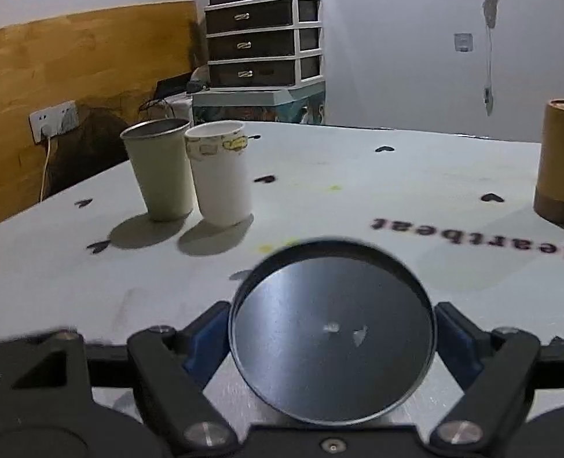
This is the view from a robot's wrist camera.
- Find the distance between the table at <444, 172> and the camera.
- 525 millimetres.
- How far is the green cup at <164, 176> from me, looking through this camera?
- 460 millimetres.
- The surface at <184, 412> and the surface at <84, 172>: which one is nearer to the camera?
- The surface at <184, 412>.
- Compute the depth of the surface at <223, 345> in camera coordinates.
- 125 millimetres.
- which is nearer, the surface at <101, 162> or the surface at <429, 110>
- The surface at <101, 162>.
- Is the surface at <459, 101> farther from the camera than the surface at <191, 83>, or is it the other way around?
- The surface at <191, 83>.
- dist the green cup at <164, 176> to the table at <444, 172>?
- 345 millimetres.
